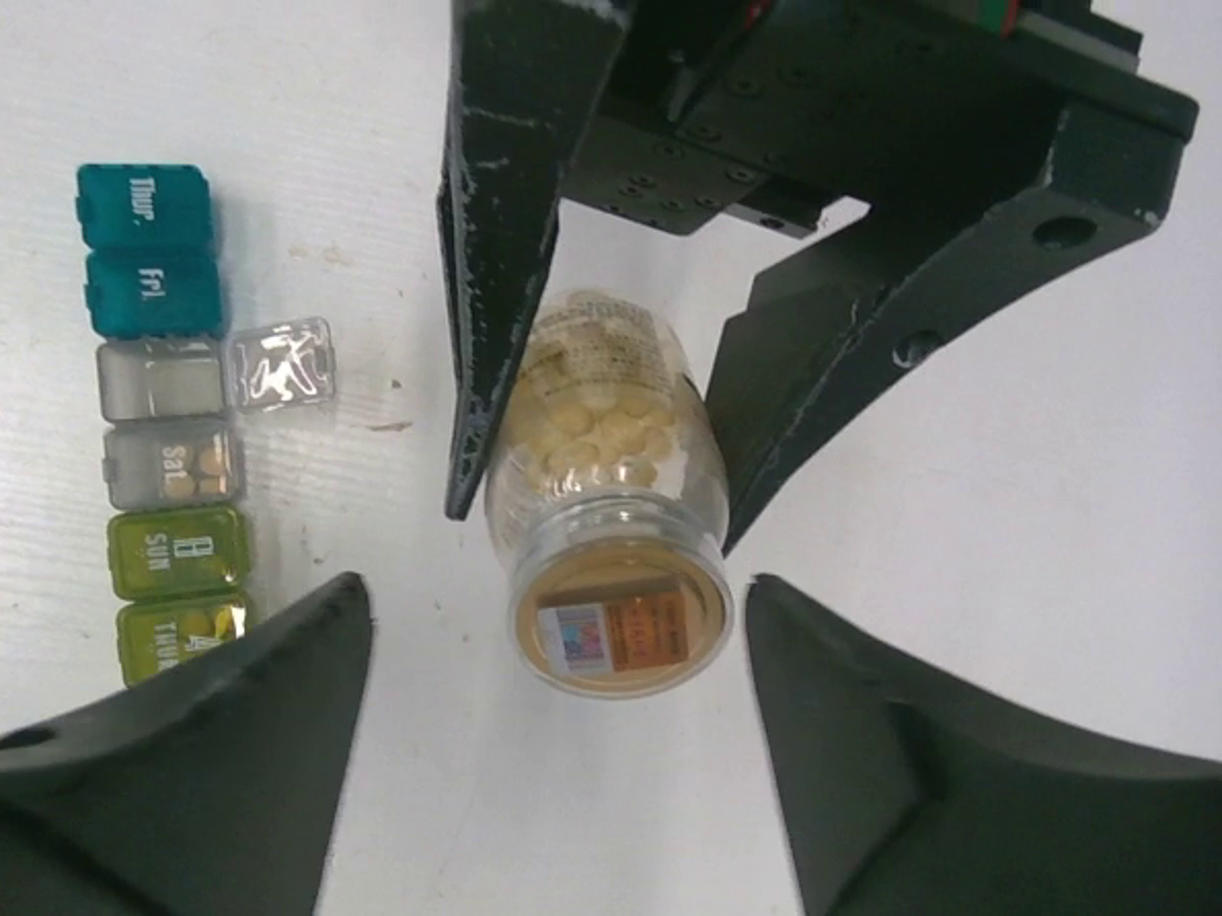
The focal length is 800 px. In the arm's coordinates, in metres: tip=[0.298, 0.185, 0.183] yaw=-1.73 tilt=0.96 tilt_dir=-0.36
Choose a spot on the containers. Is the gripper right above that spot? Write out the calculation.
Containers: at (165, 430)
Spot straight below the gripper: (560, 593)
Gap right in the image ≈ -0.097 m
Gap up in the image ≈ 0.046 m
Image right, in the arm's axes = (cos(yaw), sin(yaw)) = (cos(-1.73), sin(-1.73)) = (-0.159, -0.987)
Image up, in the arm's axes = (-sin(yaw), cos(yaw)) = (0.987, -0.159)
Move = gap right × image right + gap up × image up = -0.097 × (-0.159, -0.987) + 0.046 × (0.987, -0.159) = (0.061, 0.088) m
Goal = tip + move = (0.298, 0.185) + (0.061, 0.088) = (0.359, 0.273) m
Length of the move = √(0.061² + 0.088²) = 0.107 m
Lined up (within 0.02 m)? 0.107 ≥ 0.02, so no
